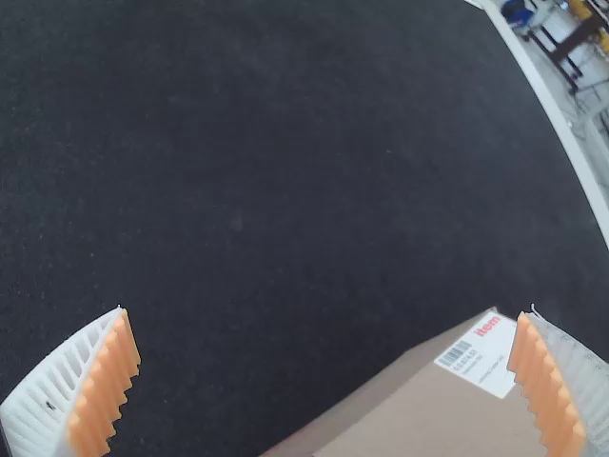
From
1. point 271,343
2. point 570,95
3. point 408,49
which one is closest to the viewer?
point 271,343

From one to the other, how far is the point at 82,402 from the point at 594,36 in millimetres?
4294

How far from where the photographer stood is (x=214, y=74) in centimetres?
41.4

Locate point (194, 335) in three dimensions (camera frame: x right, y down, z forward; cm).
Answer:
(-7.9, 5.8, 29.8)

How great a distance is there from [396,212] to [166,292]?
22.6 cm

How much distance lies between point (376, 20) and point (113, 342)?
2.010 feet

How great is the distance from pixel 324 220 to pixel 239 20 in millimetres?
228

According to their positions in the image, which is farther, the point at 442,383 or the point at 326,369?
the point at 326,369

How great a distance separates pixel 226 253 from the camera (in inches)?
13.31

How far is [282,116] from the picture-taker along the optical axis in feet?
1.422

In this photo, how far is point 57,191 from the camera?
286 millimetres

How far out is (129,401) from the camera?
0.255 metres

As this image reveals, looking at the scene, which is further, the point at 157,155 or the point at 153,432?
the point at 157,155

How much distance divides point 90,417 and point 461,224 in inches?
17.68

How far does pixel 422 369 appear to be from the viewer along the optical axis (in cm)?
26.1

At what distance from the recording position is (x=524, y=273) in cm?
53.0

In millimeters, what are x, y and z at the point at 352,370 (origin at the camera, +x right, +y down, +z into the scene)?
(17, 90, 349)

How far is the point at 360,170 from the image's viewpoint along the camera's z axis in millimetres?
455

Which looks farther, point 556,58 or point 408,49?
point 556,58

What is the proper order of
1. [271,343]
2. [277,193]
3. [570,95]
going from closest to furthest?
[271,343], [277,193], [570,95]

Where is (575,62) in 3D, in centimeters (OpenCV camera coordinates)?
(198.6, -141.2, 356.4)

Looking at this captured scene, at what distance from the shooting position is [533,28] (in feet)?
11.686

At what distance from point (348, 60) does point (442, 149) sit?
0.140 metres
